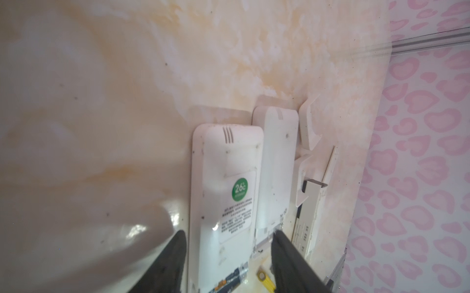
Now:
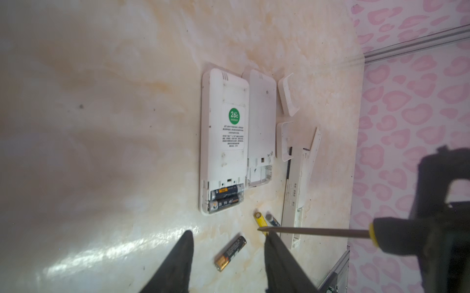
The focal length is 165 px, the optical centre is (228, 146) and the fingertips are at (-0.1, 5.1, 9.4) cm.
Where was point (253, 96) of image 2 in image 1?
[268, 147]
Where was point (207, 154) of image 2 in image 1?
[198, 256]
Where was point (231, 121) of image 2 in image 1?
[235, 199]
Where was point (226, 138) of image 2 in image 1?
[226, 225]
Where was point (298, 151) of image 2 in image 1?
[314, 189]
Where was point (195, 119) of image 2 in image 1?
[180, 200]
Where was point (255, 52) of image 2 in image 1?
[274, 73]
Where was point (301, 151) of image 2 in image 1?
[318, 190]
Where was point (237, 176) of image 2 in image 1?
[239, 263]
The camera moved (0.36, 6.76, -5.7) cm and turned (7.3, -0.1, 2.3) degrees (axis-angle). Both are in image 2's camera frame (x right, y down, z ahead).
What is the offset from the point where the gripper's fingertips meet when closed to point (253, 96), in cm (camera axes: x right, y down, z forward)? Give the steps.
Match in image 1: (268, 147)
Lens distortion: small
Without the rotation = (268, 147) rotated by (-7.3, 0.1, -2.3) degrees = (269, 167)
Disparity in y = 167 - 96 = 71 px
Pixels from centre = 167 - 146 = 21 px
Depth = (focal length * move down - pixels from centre * move ahead) / disparity = (165 * 6.76 - 21 * (-5.7)) / 71 = (1115.4 - (-119.7)) / 71 = 1235.1 / 71 = 17.4 cm
Right of the camera ~ 2.6 cm
Down from the camera ~ -5.0 cm
Offset = (right, down, depth) - fingertips = (2.6, -5.0, 17.4) - (-0.1, 5.1, 9.4) = (2.7, -10.1, 8.0) cm
Would closing now pinch that exact spot? no
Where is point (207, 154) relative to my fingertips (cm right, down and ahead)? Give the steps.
Match in image 1: (198, 256)
Lens distortion: small
Without the rotation = (198, 256) rotated by (-7.3, 0.1, -2.3) degrees = (201, 291)
Disparity in y = 291 - 154 = 137 px
Pixels from centre = 291 - 146 = 145 px
Depth = (focal length * move down - pixels from centre * move ahead) / disparity = (165 * 6.76 - 145 * (-5.7)) / 137 = (1115.4 - (-826.5)) / 137 = 1941.9 / 137 = 14.2 cm
Right of the camera = (x - centre x) * depth / focal length = (207 - 228) * 14.2 / 165 = -1.8 cm
Down from the camera = (y - centre y) * depth / focal length = (154 - 146) * 14.2 / 165 = 0.7 cm
Offset = (right, down, depth) - fingertips = (-1.8, 0.7, 14.2) - (-0.1, 5.1, 9.4) = (-1.7, -4.4, 4.8) cm
Would closing now pinch that exact spot? no
